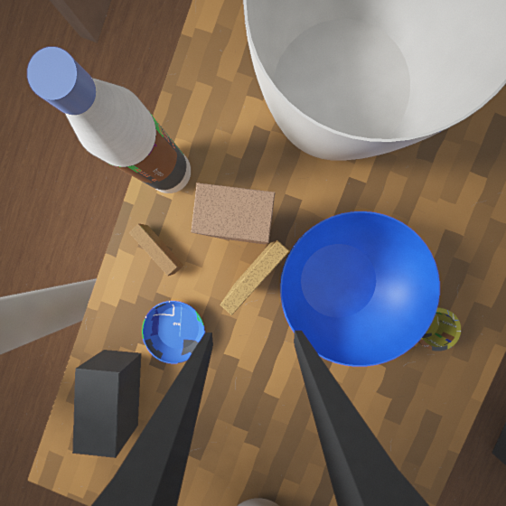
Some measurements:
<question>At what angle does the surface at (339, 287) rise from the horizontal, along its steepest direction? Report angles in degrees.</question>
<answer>0</answer>
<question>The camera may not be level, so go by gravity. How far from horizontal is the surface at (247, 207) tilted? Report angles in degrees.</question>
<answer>0</answer>
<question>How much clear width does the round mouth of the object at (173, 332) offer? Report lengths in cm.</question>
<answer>8.0</answer>
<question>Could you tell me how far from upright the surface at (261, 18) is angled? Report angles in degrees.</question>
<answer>16</answer>
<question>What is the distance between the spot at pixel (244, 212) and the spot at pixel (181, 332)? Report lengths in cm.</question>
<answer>20.4</answer>
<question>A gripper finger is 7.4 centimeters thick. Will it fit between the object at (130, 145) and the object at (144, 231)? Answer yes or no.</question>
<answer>no</answer>
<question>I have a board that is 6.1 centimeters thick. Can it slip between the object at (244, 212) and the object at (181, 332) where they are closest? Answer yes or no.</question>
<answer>yes</answer>
